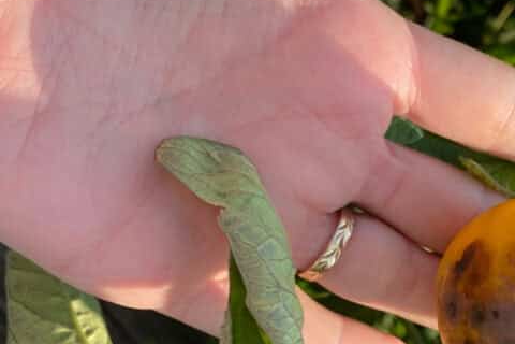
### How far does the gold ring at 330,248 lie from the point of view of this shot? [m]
0.413

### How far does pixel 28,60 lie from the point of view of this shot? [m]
0.368

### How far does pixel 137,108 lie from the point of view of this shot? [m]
0.381

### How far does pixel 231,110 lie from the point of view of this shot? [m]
0.391

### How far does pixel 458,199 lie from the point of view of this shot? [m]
0.415

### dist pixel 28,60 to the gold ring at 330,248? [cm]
9.6

